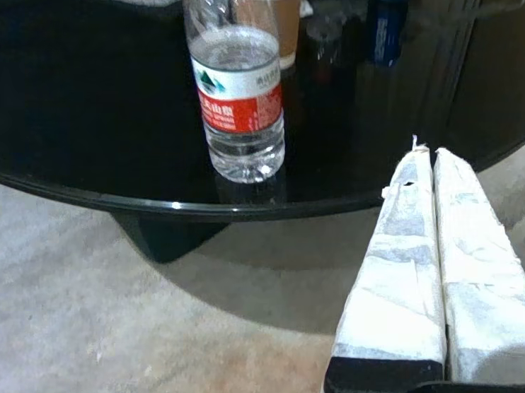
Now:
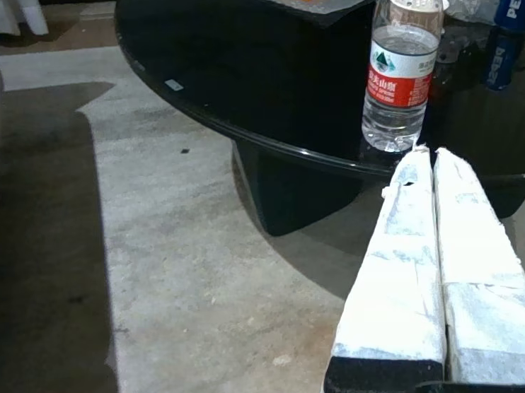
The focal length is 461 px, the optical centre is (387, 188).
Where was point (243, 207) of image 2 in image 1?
[123, 235]
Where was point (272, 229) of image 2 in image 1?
[161, 255]
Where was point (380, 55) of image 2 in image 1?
[203, 74]
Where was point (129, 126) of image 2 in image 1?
out of view
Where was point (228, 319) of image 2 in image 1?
[120, 375]
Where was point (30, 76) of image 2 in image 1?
out of view
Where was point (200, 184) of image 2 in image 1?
[66, 216]
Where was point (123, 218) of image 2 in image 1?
out of view
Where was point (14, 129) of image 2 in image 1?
out of view
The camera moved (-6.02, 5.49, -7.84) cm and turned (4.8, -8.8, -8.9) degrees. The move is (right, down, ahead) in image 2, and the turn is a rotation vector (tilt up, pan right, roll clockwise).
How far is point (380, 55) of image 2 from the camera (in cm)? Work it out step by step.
In image 1: (203, 74)
Lens distortion: small
Without the rotation = (203, 74) rotated by (-4.8, 8.8, 8.9) degrees = (299, 98)
Parallax in x = 299 - 380 = -81 px
Pixels from centre = 299 - 387 = -88 px
Depth = (focal length · move right - pixels from centre · move ahead) / parallax = (461 · (-6.02) - (-88) · (-7.84)) / (-81) = (-2775.22 - 689.92) / (-81) = -3465.14 / (-81) = 42.8 cm
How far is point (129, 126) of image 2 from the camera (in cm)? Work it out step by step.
In image 1: out of view, so can't triangulate
Depth by eye ≈ 114.6 cm
